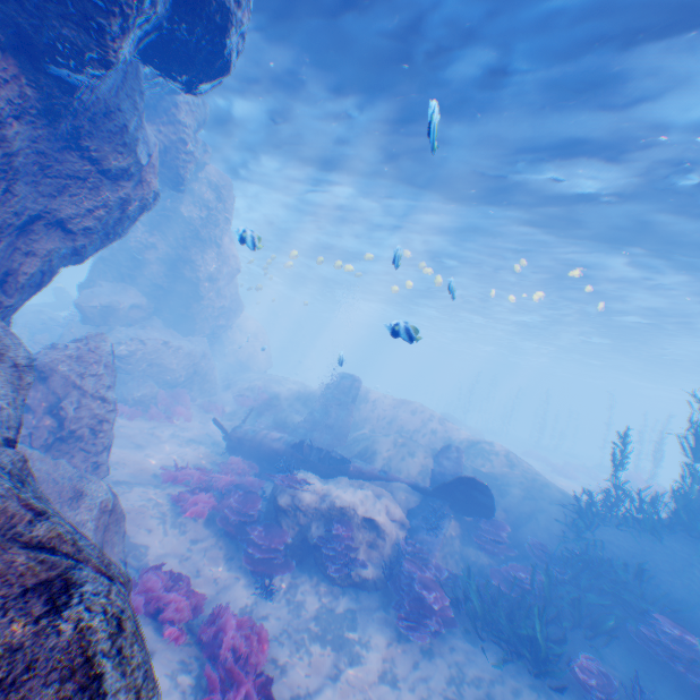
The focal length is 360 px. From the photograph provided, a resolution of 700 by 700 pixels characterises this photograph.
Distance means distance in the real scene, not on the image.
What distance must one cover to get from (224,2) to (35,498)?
7046 millimetres

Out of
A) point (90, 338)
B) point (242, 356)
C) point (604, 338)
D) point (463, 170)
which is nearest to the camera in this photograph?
point (90, 338)

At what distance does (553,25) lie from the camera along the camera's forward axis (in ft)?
25.7

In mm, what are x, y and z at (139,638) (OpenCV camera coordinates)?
(-1310, 1796, 2264)

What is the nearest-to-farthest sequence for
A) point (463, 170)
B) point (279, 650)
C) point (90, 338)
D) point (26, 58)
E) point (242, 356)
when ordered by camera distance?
point (26, 58), point (279, 650), point (90, 338), point (463, 170), point (242, 356)

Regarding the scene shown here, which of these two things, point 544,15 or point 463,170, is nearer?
point 544,15

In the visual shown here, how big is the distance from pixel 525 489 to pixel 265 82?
16.9 metres

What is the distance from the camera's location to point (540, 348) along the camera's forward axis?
48375mm

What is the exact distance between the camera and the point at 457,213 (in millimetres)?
17370

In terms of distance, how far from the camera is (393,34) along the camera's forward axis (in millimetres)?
9010

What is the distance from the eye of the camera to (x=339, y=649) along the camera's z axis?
8205 millimetres

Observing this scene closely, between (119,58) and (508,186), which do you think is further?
(508,186)

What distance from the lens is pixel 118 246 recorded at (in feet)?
63.5

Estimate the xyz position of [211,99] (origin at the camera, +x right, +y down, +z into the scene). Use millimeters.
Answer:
(-5200, -9386, 13486)

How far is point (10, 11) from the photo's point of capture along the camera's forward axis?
4722mm

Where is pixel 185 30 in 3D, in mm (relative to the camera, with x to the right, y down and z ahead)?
(-2627, -5093, 5729)

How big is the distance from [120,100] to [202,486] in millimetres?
11028

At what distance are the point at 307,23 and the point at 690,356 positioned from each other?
4000 centimetres

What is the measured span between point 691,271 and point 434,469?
1569cm

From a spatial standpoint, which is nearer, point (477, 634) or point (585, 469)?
point (477, 634)

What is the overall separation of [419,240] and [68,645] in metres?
22.4

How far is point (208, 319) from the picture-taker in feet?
75.3

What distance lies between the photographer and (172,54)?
20.2ft
